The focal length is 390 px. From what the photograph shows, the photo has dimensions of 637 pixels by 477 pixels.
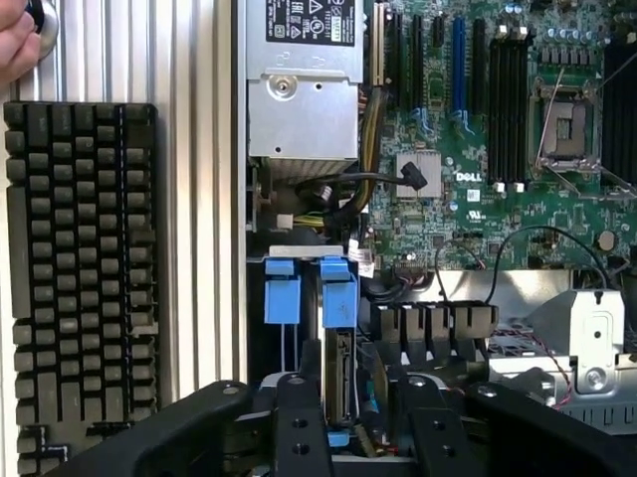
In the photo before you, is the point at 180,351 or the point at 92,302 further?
the point at 180,351

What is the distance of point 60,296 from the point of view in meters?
0.341

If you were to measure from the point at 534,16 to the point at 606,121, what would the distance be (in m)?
0.130

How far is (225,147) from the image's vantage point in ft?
1.246

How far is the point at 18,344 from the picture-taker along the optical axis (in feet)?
1.111

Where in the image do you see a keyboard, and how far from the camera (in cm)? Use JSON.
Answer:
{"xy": [81, 267], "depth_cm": 34.4}

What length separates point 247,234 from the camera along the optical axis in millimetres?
258

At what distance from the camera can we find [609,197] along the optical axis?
0.405m

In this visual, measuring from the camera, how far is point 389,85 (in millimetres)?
368

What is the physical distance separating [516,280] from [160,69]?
0.417m

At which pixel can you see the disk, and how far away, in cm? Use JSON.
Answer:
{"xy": [339, 383], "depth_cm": 24.4}

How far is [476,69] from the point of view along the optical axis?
0.381m

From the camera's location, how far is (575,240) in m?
0.379

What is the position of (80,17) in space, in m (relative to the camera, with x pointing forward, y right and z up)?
(0.363, -0.223, 0.212)

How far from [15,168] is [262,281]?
25.7 cm

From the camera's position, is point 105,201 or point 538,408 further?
point 105,201

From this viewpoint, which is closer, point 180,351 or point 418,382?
point 418,382

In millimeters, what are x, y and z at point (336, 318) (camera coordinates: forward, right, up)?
(239, 11, -46)

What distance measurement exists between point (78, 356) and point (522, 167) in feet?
1.497
